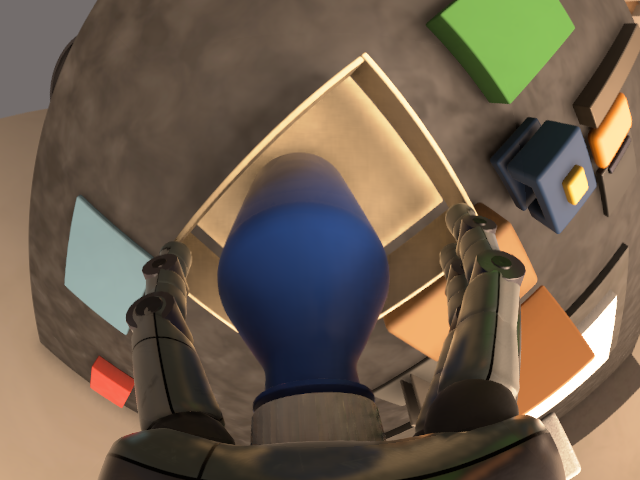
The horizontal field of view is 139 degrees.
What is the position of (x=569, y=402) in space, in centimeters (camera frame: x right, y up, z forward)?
(102.2, -66.6, 58.0)

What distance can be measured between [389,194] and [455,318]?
0.12 m

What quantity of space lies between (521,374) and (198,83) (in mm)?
352

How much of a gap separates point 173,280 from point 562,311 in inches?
11.16

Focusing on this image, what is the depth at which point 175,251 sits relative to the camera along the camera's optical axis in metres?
0.12

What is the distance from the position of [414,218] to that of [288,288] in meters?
0.15

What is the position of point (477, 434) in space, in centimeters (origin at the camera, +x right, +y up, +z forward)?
(2.3, -2.9, 2.6)

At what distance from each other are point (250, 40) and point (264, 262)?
6.39 inches

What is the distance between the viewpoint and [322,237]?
0.08m

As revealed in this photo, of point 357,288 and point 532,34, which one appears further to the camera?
point 532,34

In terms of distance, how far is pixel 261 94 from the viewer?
16.2 centimetres

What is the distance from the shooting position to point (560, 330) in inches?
5.98

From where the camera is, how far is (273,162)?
15.7 centimetres

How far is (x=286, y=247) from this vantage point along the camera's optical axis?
0.08 metres

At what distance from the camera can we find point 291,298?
7.0cm

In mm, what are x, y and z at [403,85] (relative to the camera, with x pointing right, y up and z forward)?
(59, 110, 159)

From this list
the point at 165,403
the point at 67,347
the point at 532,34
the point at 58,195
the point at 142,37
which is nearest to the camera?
the point at 165,403

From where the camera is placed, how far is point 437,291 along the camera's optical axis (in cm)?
18.2

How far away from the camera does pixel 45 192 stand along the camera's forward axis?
0.18m

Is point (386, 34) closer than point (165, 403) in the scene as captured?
No

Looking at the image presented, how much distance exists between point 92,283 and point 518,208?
46.7 centimetres

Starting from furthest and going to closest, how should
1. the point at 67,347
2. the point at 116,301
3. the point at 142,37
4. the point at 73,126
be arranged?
1. the point at 67,347
2. the point at 116,301
3. the point at 73,126
4. the point at 142,37
